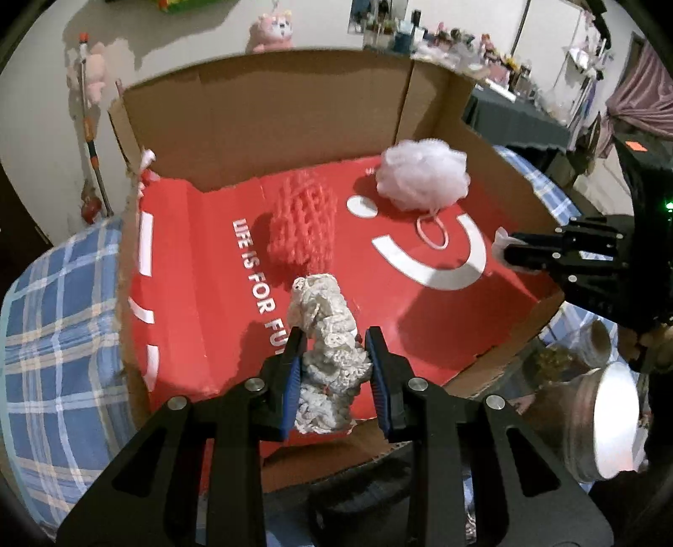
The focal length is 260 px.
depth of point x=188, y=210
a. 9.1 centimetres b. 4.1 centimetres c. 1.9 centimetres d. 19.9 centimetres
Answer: d
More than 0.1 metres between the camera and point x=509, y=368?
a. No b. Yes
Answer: b
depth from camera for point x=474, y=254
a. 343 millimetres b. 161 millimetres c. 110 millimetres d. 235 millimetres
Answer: d
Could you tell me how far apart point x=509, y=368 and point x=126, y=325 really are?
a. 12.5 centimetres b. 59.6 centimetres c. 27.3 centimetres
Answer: c
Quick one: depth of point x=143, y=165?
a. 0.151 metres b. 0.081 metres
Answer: a
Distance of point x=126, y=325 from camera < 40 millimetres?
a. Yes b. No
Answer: b
